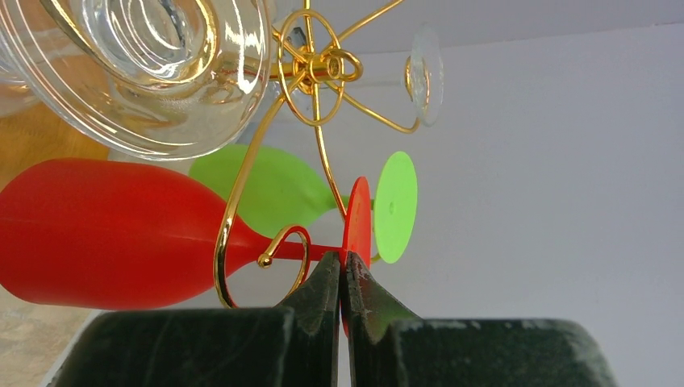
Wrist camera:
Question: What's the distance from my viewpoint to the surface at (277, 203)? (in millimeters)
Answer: 257

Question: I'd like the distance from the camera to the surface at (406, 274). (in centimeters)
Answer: 37

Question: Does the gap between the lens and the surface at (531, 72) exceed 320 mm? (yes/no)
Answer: Yes.

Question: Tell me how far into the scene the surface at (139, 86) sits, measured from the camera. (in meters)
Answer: 0.08

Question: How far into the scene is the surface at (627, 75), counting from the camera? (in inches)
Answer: 16

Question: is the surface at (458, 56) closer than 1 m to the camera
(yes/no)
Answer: Yes.

